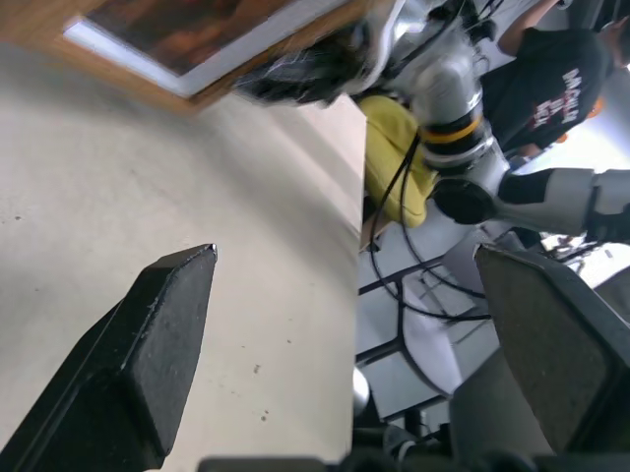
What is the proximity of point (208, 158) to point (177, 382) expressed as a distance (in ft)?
0.674

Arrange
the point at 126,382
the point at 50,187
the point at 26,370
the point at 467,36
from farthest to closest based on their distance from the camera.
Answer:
the point at 467,36 > the point at 50,187 > the point at 26,370 > the point at 126,382

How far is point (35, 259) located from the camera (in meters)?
0.146

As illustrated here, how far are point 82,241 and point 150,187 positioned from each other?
2.12 inches

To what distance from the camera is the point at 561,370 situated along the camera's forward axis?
7.0cm

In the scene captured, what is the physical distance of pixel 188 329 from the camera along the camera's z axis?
0.085 metres

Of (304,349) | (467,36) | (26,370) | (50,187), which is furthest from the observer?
(467,36)

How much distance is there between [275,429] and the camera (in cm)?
19.1

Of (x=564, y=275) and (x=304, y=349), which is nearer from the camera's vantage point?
(x=564, y=275)

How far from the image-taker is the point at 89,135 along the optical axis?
0.192 meters

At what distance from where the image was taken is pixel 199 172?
0.246 meters

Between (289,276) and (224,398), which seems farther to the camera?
(289,276)

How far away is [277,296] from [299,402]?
65 millimetres

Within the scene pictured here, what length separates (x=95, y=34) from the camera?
174mm

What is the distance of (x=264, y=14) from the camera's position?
0.630ft

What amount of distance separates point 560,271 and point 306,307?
20.0 cm

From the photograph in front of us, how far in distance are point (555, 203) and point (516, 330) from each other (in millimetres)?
319

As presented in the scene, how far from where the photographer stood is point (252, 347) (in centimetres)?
20.9

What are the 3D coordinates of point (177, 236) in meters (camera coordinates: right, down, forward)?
(-0.073, -0.001, 0.207)

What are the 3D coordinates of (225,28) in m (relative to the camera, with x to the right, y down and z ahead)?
(-0.045, -0.106, 0.195)

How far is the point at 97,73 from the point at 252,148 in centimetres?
13.8

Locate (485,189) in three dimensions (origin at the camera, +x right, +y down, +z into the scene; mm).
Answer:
(167, -47, 379)

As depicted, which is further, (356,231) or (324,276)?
(356,231)
